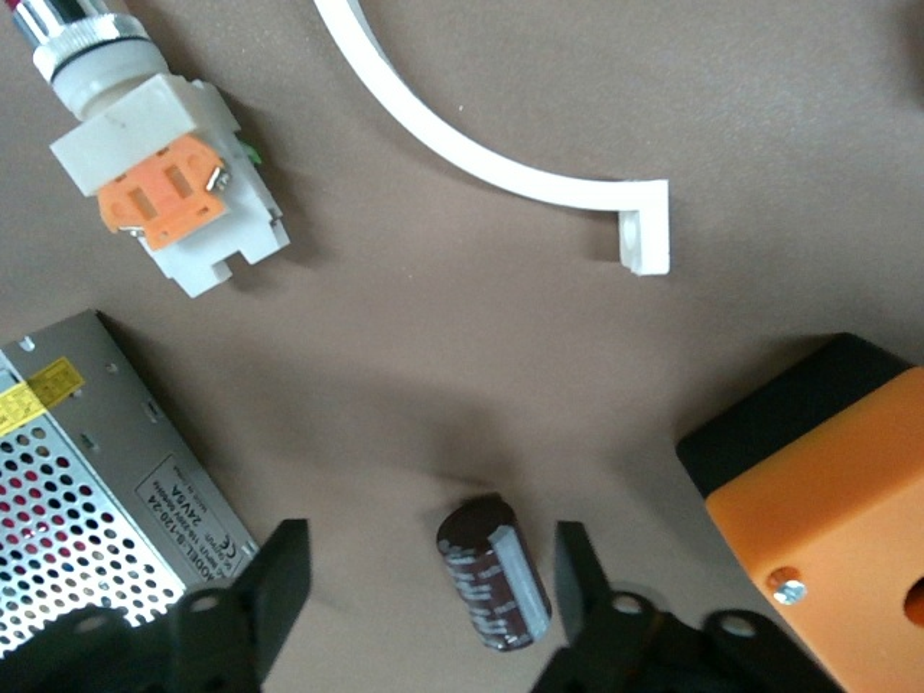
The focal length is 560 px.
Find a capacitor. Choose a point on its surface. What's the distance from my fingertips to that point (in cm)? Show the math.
Where the fingertips would meet: at (431, 564), depth ≈ 16.4 cm
Capacitor: at (495, 572), depth ≈ 17.9 cm
Forward = object depth - fingertip depth = 17.9 - 16.4 = 1.5 cm
Right of the fingertips ≈ 2.0 cm
Down from the fingertips ≈ 0.8 cm
Straight-line distance = √(forward² + right² + down²) = √(1.5² + 2.0² + 0.8²) = 2.6 cm
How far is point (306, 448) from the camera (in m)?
0.20
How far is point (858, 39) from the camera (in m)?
0.15
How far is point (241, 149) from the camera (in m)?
0.15
